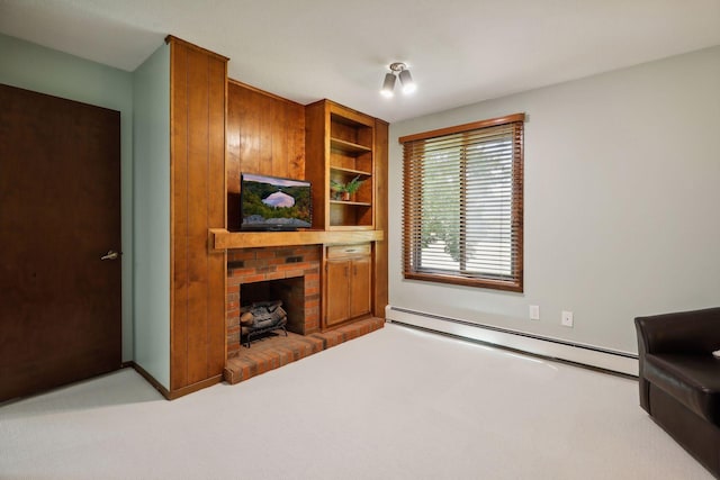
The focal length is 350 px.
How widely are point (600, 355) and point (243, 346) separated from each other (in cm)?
303

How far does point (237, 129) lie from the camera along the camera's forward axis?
10.3 ft

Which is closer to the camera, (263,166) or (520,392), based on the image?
(520,392)

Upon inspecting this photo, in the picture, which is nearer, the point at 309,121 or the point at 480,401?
the point at 480,401

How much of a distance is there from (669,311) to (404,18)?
283 centimetres

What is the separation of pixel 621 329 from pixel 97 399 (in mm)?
3930

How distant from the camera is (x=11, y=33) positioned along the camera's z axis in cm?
227

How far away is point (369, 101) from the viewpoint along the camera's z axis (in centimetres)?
355

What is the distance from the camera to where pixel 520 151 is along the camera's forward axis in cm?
328

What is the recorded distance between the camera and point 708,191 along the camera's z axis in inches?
96.8

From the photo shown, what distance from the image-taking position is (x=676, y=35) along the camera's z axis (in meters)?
2.29

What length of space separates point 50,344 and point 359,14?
10.0 ft

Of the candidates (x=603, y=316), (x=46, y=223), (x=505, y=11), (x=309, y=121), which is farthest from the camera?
(x=309, y=121)

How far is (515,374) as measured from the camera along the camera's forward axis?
278cm

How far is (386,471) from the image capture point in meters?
1.68

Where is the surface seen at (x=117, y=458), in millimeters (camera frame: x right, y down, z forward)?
(-1235, 1111, 1770)

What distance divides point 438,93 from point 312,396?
9.35 ft

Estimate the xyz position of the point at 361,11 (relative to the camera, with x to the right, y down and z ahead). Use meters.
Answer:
(0.01, -1.35, 2.06)

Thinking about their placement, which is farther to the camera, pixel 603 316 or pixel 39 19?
pixel 603 316

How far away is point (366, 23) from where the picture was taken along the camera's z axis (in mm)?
2172

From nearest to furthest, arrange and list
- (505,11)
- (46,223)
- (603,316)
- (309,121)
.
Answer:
1. (505,11)
2. (46,223)
3. (603,316)
4. (309,121)

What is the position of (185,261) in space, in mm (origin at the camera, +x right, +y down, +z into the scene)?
(-1220, 149, 2424)

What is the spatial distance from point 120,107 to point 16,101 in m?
0.64
